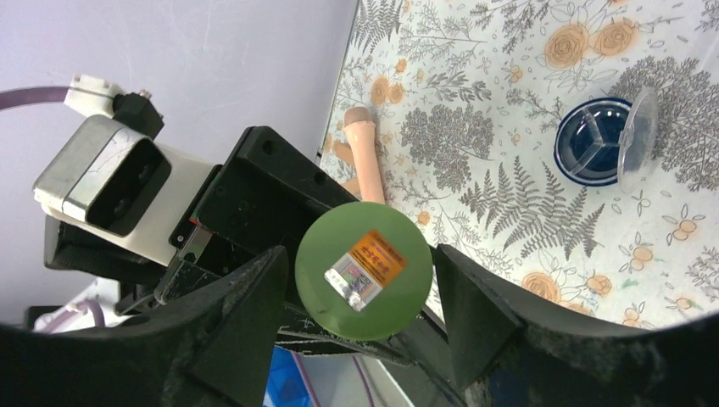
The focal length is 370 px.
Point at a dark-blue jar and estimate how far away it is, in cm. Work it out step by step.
Position in the image: (592, 142)
Edge pixels: (581, 184), (599, 98)
Apparent size = sqrt((599 - 581)**2 + (184 - 98)**2) = 88 px
Real size ~ 7.3 cm
Depth = focal length * real size / apparent size = 370 * 7.3 / 88 = 30.7 cm
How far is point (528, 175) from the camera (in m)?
0.372
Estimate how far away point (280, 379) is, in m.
0.756
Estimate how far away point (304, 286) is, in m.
0.140
